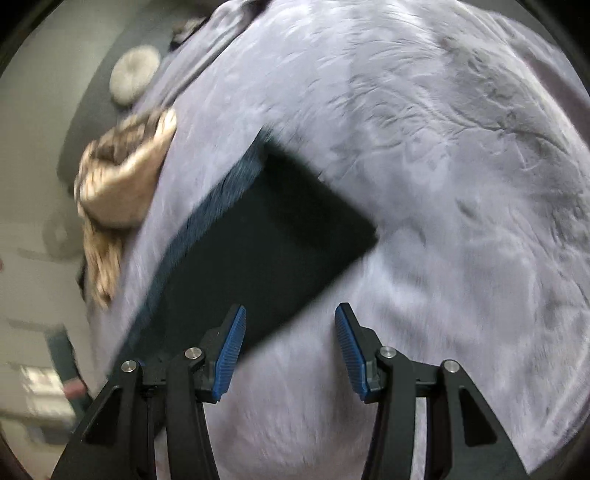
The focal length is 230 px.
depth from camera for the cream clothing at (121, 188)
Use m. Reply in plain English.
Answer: From the look of it, the cream clothing at (121, 188) is 0.289 m from the camera.
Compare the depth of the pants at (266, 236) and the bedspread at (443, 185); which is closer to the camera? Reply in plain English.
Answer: From the camera's viewpoint, the closer of the pants at (266, 236) and the bedspread at (443, 185) is the bedspread.
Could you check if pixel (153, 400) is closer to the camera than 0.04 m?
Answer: no
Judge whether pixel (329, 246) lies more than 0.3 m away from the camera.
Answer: no
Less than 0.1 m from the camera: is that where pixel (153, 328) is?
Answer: no
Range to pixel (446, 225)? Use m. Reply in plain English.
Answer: Pixel (446, 225) sits 0.101 m from the camera.
